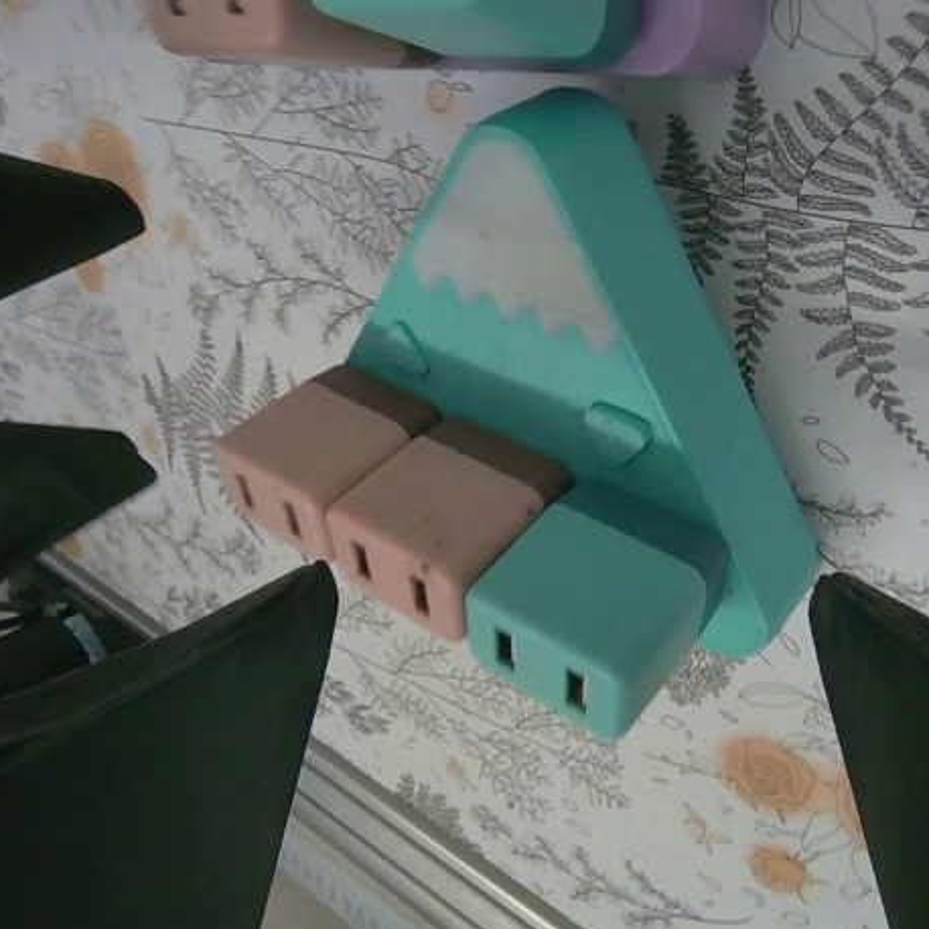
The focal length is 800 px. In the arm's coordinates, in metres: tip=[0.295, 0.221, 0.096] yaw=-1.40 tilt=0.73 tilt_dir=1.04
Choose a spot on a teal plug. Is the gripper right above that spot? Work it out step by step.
Teal plug: at (581, 609)
Spot straight below the gripper: (636, 537)
Error right in the image: about -0.002 m
Error up in the image: about -0.009 m
Image right, in the arm's axes = (cos(yaw), sin(yaw)) = (cos(-1.40), sin(-1.40)) = (0.170, -0.985)
Image up, in the arm's axes = (-sin(yaw), cos(yaw)) = (0.985, 0.170)
Move = error right * image right + error up * image up = -0.002 * (0.170, -0.985) + (-0.009) * (0.985, 0.170) = (-0.009, 0.000) m
Goal = tip + move = (0.295, 0.221) + (-0.009, 0.000) = (0.286, 0.221) m
Distance to move = sqrt((-0.009)^2 + 0.000^2) = 0.009 m
Lined up (within 0.02 m)? 0.009 < 0.02, so yes
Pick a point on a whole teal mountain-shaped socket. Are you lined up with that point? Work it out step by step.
Whole teal mountain-shaped socket: at (573, 287)
Spot straight below the gripper: (636, 537)
Error right in the image: about -0.021 m
Error up in the image: about 0.048 m
Image right, in the arm's axes = (cos(yaw), sin(yaw)) = (cos(-1.40), sin(-1.40)) = (0.170, -0.985)
Image up, in the arm's axes = (-sin(yaw), cos(yaw)) = (0.985, 0.170)
Move = error right * image right + error up * image up = -0.021 * (0.170, -0.985) + 0.048 * (0.985, 0.170) = (0.044, 0.029) m
Goal = tip + move = (0.295, 0.221) + (0.044, 0.029) = (0.339, 0.250) m
Distance to move = sqrt(0.044^2 + 0.029^2) = 0.053 m
Lined up (within 0.02 m)? 0.053 >= 0.02, so no
